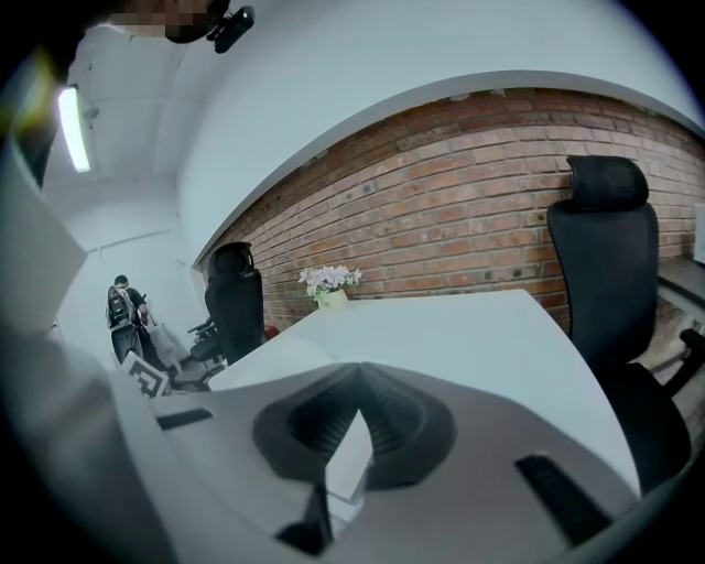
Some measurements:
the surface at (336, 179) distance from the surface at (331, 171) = 50 millimeters
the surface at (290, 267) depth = 968 millimeters
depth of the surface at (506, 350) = 238 millimeters
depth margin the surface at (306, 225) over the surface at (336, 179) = 151 millimeters
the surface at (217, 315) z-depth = 556 millimeters
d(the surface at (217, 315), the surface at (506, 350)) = 915 millimeters
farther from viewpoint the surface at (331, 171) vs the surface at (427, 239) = the surface at (331, 171)
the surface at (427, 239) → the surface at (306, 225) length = 593 millimeters
